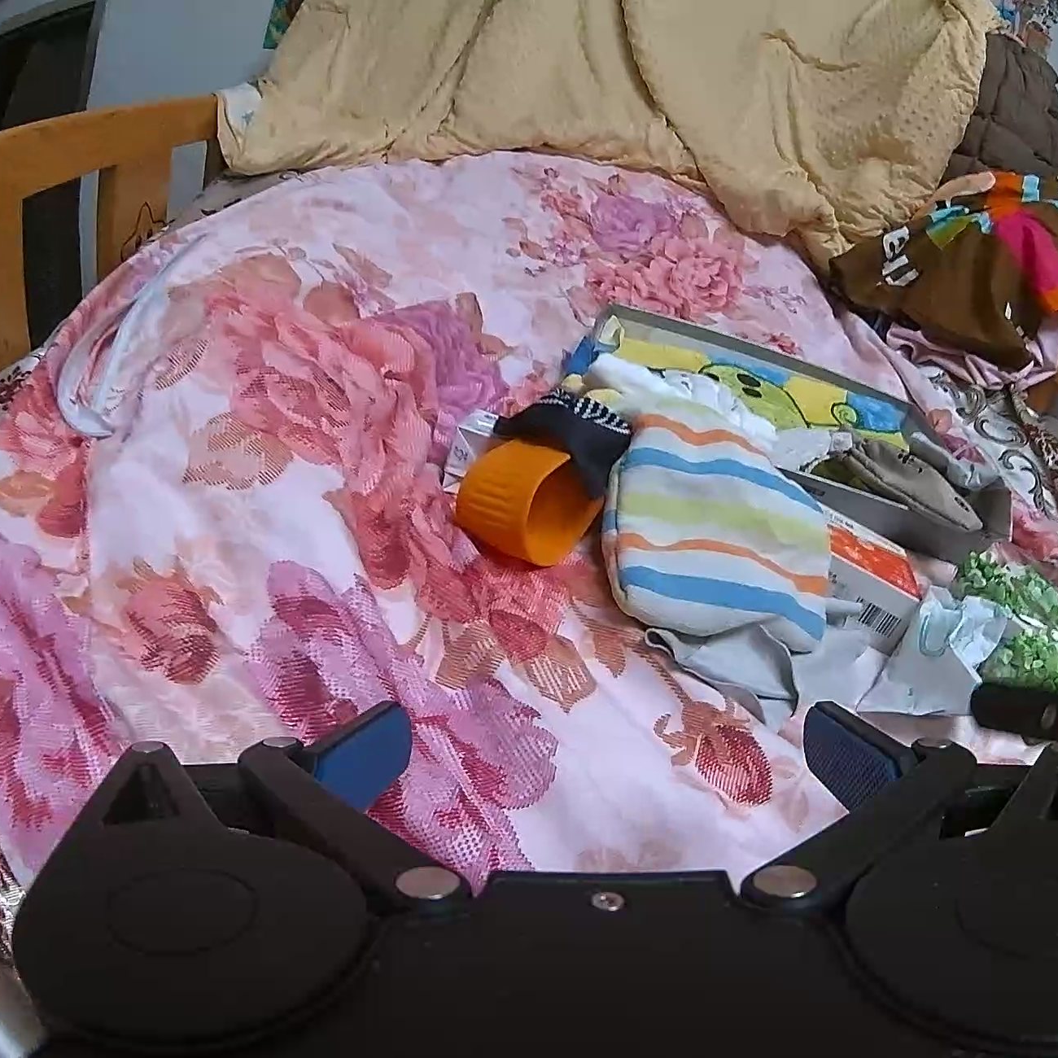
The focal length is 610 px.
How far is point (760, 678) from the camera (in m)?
0.257
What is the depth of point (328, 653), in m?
0.176
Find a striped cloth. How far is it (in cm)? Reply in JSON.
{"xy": [711, 534], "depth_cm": 27.6}
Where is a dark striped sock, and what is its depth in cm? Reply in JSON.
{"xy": [581, 428], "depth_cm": 27.0}
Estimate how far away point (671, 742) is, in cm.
23.1
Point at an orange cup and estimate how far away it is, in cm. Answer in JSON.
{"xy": [524, 513], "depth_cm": 25.1}
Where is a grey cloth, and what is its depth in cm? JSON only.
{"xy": [732, 660], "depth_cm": 25.8}
